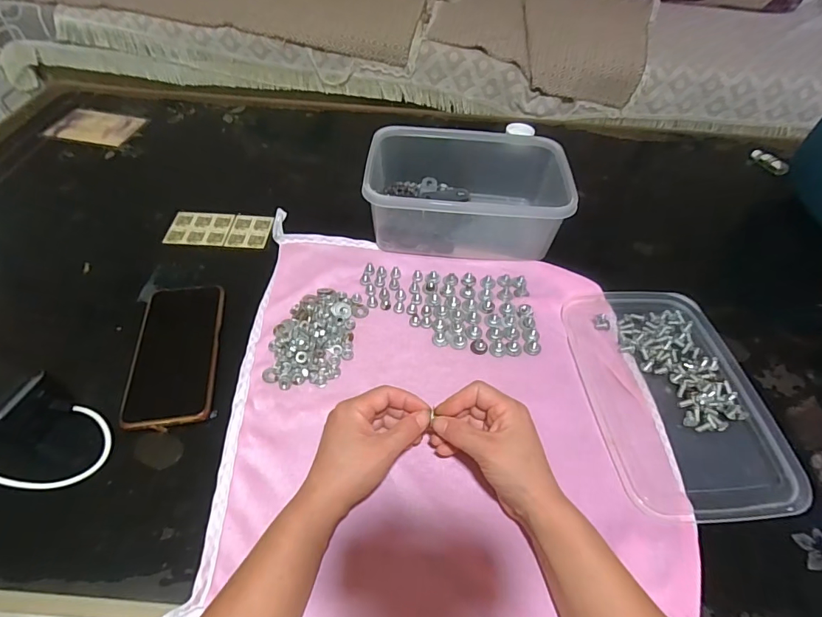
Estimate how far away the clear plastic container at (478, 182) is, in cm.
58.9
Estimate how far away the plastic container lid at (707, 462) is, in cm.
45.5
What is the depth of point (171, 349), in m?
0.44
